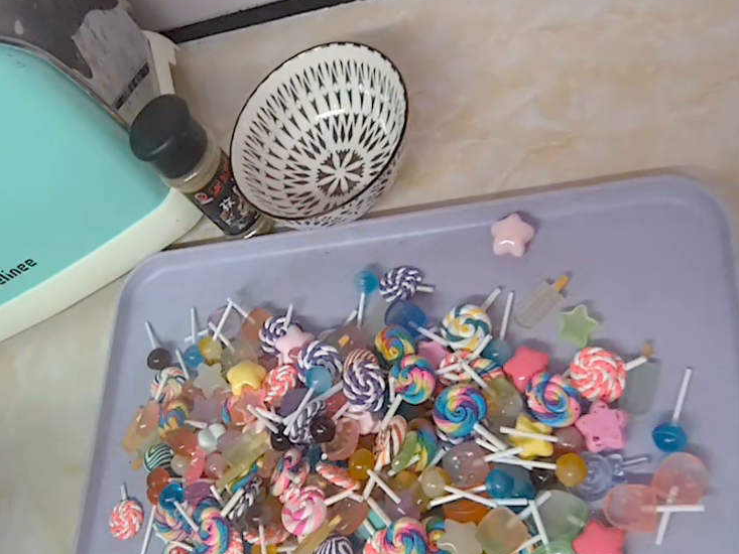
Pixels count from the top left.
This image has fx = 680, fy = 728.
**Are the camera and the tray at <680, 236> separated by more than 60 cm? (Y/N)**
N

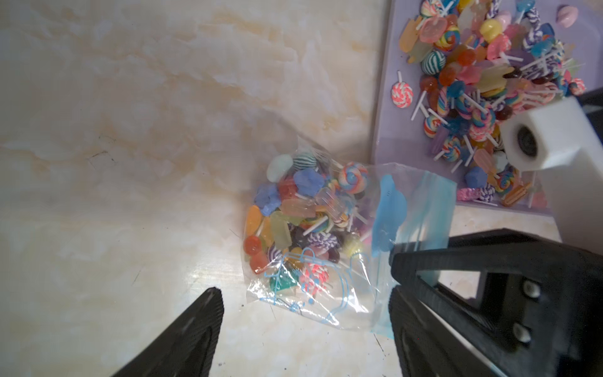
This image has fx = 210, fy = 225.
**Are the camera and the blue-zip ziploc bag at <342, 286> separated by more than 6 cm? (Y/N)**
Y

